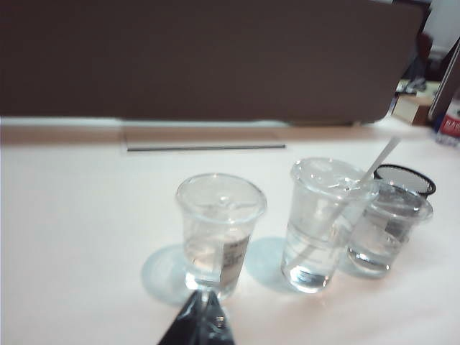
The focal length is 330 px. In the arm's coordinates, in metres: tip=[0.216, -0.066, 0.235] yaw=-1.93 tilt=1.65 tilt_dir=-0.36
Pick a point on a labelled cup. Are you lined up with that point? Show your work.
Labelled cup: pixel (219, 230)
Spot straight below the gripper: below the picture
Gap right in the picture ≈ 0.003 m
Gap up in the picture ≈ 0.196 m
Picture right, in the arm's axes = (cos(yaw), sin(yaw)) = (cos(-1.93), sin(-1.93)) = (-0.352, -0.936)
Picture up, in the arm's axes = (-sin(yaw), cos(yaw)) = (0.936, -0.352)
Move = gap right × picture right + gap up × picture up = 0.003 × (-0.352, -0.936) + 0.196 × (0.936, -0.352) = (0.182, -0.072) m
Goal = tip + move = (0.216, -0.066) + (0.182, -0.072) = (0.398, -0.138) m
Length of the move = √(0.182² + (-0.072)²) = 0.196 m
Lined up (within 0.02 m)? 0.196 ≥ 0.02, so no
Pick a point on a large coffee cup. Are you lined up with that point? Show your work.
Large coffee cup: pixel (323, 225)
Spot straight below the gripper: below the picture
Gap right in the picture ≈ 0.116 m
Gap up in the picture ≈ 0.231 m
Picture right, in the arm's axes = (cos(yaw), sin(yaw)) = (cos(-1.93), sin(-1.93)) = (-0.352, -0.936)
Picture up, in the arm's axes = (-sin(yaw), cos(yaw)) = (0.936, -0.352)
Move = gap right × picture right + gap up × picture up = 0.116 × (-0.352, -0.936) + 0.231 × (0.936, -0.352) = (0.175, -0.190) m
Goal = tip + move = (0.216, -0.066) + (0.175, -0.190) = (0.391, -0.256) m
Length of the move = √(0.175² + (-0.190)²) = 0.258 m
Lined up (within 0.02 m)? 0.258 ≥ 0.02, so no
